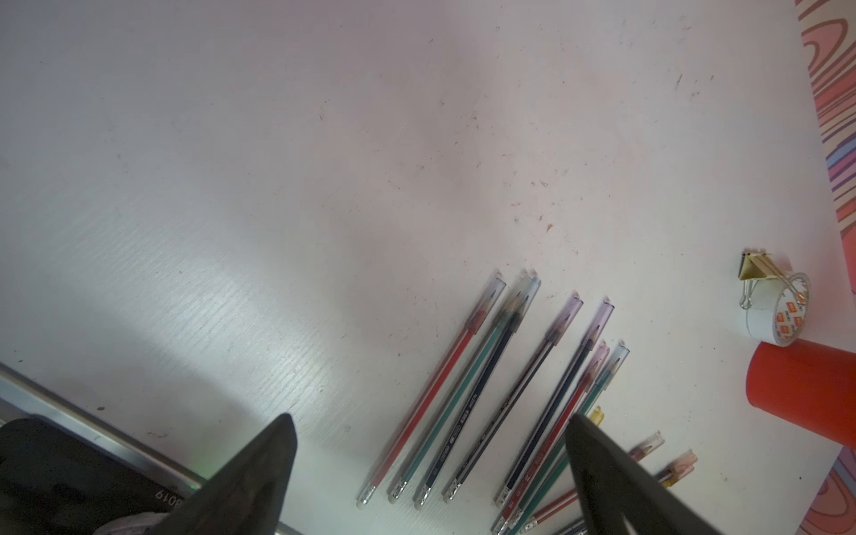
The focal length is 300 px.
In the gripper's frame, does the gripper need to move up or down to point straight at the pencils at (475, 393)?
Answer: down
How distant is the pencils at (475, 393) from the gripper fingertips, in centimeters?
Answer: about 16.9 cm
